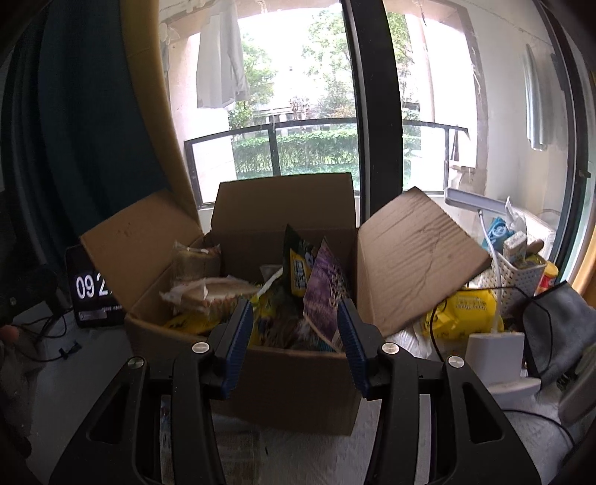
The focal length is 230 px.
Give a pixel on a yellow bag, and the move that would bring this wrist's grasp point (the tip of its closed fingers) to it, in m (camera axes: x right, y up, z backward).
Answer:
(466, 313), offset (0.228, -0.056, -0.104)

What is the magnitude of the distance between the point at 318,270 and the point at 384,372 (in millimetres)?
210

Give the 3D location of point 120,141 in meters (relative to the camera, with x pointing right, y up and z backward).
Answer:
(-0.329, 0.194, -0.302)

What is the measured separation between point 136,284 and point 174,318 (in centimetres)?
6.8

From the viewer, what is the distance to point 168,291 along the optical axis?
0.283 metres

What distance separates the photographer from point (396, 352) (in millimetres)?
72

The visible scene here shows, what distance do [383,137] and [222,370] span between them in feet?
1.289

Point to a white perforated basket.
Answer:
(522, 278)

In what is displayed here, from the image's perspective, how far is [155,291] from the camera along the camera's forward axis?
0.853ft

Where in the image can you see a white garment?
[220,56]

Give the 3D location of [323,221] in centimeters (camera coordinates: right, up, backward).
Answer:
(4.6, 3.9, -37.2)

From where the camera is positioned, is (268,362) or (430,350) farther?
(430,350)

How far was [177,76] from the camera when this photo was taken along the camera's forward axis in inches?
47.32

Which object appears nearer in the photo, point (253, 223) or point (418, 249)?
point (418, 249)

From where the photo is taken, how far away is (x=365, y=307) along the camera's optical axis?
219 mm

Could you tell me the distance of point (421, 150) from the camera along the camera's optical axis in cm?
162.4

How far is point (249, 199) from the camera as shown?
1.346 ft

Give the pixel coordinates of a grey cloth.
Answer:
(563,328)

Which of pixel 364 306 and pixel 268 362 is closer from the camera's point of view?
pixel 268 362

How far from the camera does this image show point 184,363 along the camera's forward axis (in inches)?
2.58

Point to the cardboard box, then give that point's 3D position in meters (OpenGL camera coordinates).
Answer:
[298, 381], at (0.003, -0.114, -0.168)

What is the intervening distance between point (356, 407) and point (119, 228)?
13.81 inches
